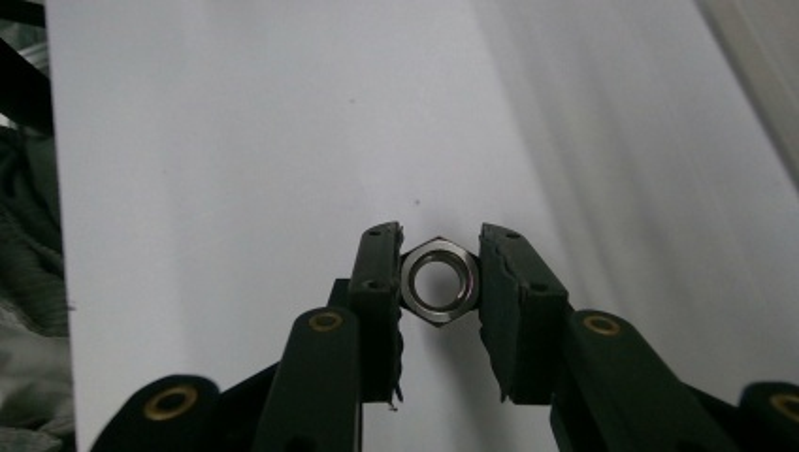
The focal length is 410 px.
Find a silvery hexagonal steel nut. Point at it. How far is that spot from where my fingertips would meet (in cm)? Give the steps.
Where the fingertips would meet: pixel (431, 249), depth ≈ 11.2 cm
Silvery hexagonal steel nut: pixel (440, 249), depth ≈ 9.6 cm
Ahead = object depth - fingertip depth = 9.6 - 11.2 = -1.6 cm
Right of the fingertips ≈ 0.1 cm
Down from the fingertips ≈ -0.1 cm
Distance = sqrt(ahead^2 + right^2 + down^2) = sqrt((-1.6)^2 + 0.1^2 + (-0.1)^2) = 1.6 cm
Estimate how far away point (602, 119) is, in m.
0.13
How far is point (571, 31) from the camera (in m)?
0.14
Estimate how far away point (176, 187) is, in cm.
15.3
